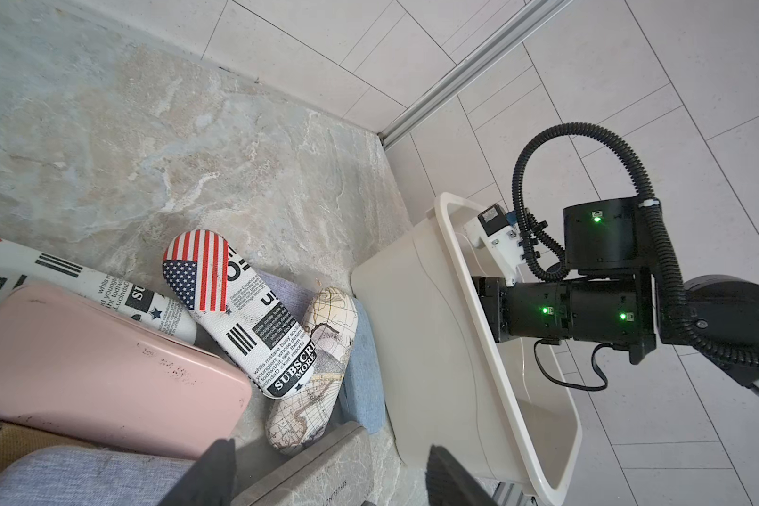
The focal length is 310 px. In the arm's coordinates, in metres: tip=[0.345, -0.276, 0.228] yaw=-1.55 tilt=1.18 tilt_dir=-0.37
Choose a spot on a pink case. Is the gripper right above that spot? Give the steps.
Pink case: at (62, 368)
Where the gripper would land: (164, 466)
Offset right in the picture: about -0.065 m
Offset up in the picture: about 0.045 m
Picture right, in the arm's axes = (cos(yaw), sin(yaw)) = (cos(-1.55), sin(-1.55)) = (0.021, -1.000)
Picture up, in the arm's axes = (-sin(yaw), cos(yaw)) = (1.000, 0.021)
Move = offset right * picture right + offset up * picture up = -0.065 * (0.021, -1.000) + 0.045 * (1.000, 0.021) = (0.044, 0.066) m
New position = tip + move = (0.345, -0.276) + (0.044, 0.066) = (0.389, -0.210) m
Length of the move = sqrt(0.044^2 + 0.066^2) = 0.079 m
Lined up (within 0.02 m)? 0.079 >= 0.02, so no
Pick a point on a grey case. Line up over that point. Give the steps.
Grey case: at (305, 499)
Where the gripper would land: (164, 466)
Offset right in the picture: about 0.112 m
Offset up in the picture: about -0.019 m
Picture right, in the arm's axes = (cos(yaw), sin(yaw)) = (cos(-1.55), sin(-1.55)) = (0.021, -1.000)
Picture up, in the arm's axes = (-sin(yaw), cos(yaw)) = (1.000, 0.021)
Move = offset right * picture right + offset up * picture up = 0.112 * (0.021, -1.000) + (-0.019) * (1.000, 0.021) = (-0.017, -0.112) m
New position = tip + move = (0.345, -0.276) + (-0.017, -0.112) = (0.328, -0.388) m
Length of the move = sqrt((-0.017)^2 + (-0.112)^2) = 0.113 m
Lined up already (within 0.02 m)? 0.113 >= 0.02, so no
